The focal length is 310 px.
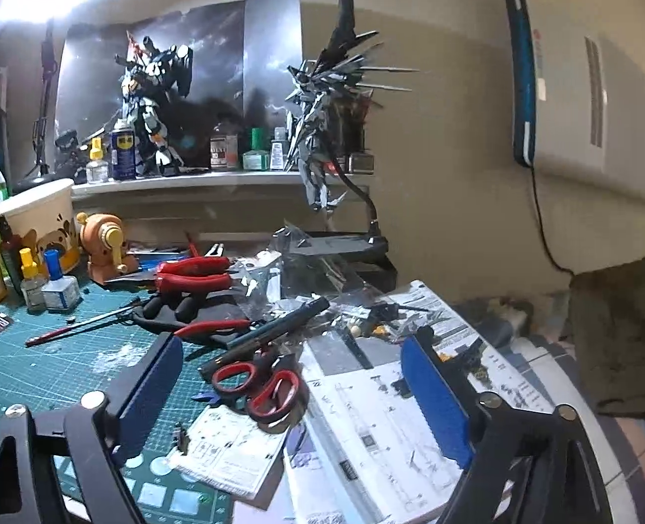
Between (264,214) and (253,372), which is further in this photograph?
(264,214)

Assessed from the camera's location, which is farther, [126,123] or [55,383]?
[126,123]

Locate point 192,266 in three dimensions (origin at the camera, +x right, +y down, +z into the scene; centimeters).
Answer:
(-15.8, 0.6, 34.9)

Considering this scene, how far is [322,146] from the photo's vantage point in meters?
0.416

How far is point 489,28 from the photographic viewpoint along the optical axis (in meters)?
0.510

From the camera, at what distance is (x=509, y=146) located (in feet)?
2.045

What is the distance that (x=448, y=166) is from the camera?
634mm

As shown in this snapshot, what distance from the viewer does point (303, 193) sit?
1.888 feet

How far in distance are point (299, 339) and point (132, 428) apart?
0.234 metres

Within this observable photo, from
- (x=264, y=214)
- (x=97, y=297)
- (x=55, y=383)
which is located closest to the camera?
(x=55, y=383)

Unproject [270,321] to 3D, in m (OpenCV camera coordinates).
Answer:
(-0.051, 0.060, 0.297)

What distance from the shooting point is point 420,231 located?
0.682 m

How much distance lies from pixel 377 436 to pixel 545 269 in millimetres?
865

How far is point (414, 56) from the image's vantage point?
541mm

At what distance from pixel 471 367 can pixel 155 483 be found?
0.891ft

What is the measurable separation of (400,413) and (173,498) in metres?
0.171

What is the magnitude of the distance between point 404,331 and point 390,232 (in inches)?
15.73

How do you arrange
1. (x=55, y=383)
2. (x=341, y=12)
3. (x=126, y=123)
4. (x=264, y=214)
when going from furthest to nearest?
(x=264, y=214) > (x=126, y=123) > (x=341, y=12) > (x=55, y=383)

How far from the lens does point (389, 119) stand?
1.935 ft

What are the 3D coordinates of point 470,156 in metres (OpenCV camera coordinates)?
(0.351, -0.243, 0.629)

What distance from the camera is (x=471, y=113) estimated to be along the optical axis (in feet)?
1.944

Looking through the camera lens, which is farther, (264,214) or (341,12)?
(264,214)

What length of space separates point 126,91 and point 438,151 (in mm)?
667
